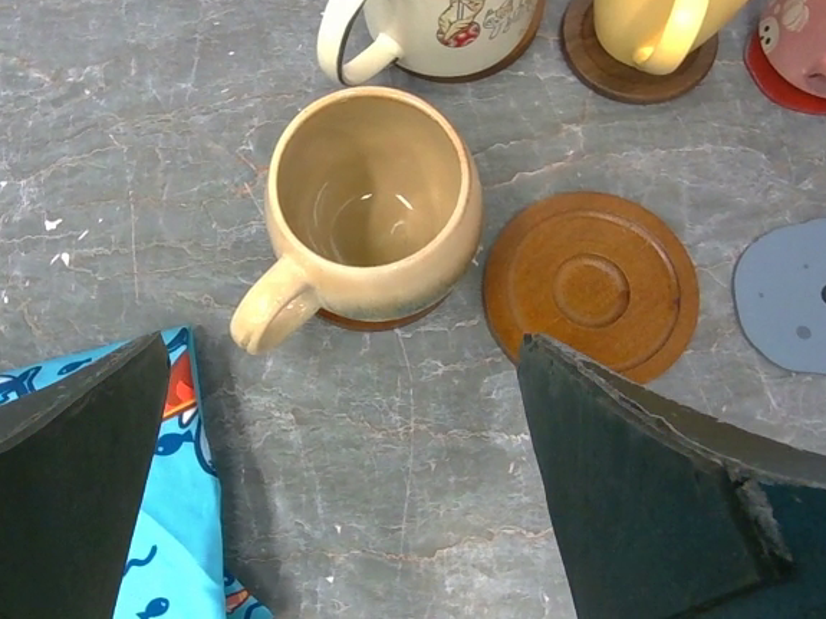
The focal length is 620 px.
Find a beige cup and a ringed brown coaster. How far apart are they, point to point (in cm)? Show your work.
Beige cup: at (374, 187), depth: about 34.1 cm
Ringed brown coaster: at (589, 280), depth: about 32.9 cm
Gap in the image plane: about 12.5 cm
Depth gap = 34.1 - 32.9 = 1.2 cm
Straight-line distance = sqrt(gap in the image plane^2 + depth gap^2) = sqrt(12.5^2 + 1.2^2) = 12.6 cm
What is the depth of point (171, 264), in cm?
36.1
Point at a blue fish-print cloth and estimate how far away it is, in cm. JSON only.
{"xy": [178, 583], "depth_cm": 26.9}
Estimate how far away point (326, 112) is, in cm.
27.3
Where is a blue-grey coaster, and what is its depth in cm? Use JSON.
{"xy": [818, 287], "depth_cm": 32.0}
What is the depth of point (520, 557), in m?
0.302
